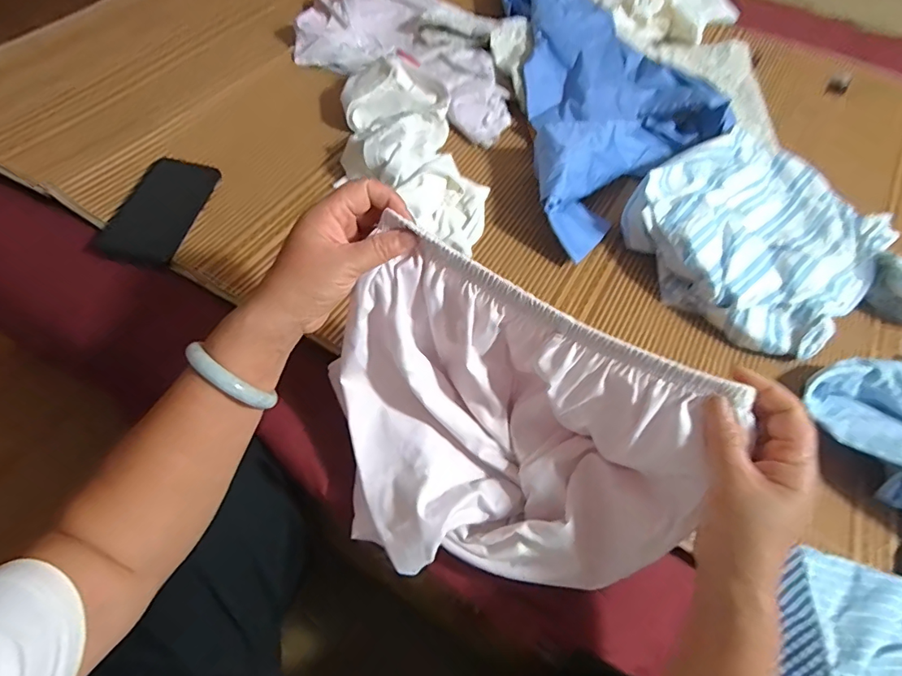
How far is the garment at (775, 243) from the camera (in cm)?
64.4
